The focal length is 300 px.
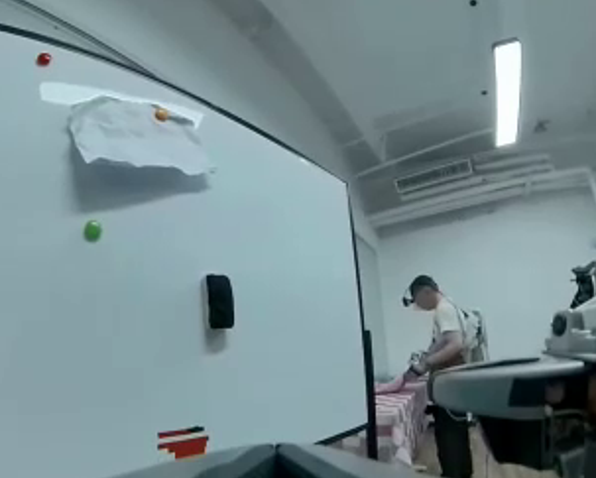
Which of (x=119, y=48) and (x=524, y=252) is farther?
(x=524, y=252)

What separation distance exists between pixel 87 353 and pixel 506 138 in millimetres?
3779

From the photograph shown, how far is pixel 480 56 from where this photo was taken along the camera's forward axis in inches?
109.04

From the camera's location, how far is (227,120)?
812 mm

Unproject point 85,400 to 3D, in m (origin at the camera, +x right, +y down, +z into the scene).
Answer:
(-0.325, 0.234, 0.340)

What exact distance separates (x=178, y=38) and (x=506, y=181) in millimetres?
4114

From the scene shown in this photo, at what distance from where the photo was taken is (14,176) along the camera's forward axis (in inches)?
14.81

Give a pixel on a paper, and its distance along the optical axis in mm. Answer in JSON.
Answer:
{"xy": [132, 130], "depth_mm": 571}

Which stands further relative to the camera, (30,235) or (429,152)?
(429,152)

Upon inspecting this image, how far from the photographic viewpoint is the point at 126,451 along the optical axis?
0.348 m

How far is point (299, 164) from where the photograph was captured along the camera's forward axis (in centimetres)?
100.3

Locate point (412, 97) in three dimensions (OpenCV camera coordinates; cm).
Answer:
(134.7, -170.9, 340.9)

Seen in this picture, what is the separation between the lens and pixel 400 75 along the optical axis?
3139 millimetres

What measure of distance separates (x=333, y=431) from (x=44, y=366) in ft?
2.310

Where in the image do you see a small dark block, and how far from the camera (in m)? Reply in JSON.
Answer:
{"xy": [221, 301], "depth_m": 0.552}

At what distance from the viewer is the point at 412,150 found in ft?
14.187

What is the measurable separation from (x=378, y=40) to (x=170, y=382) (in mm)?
3351

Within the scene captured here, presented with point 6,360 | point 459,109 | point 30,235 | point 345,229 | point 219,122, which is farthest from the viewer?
point 459,109

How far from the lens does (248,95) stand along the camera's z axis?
96.34 inches
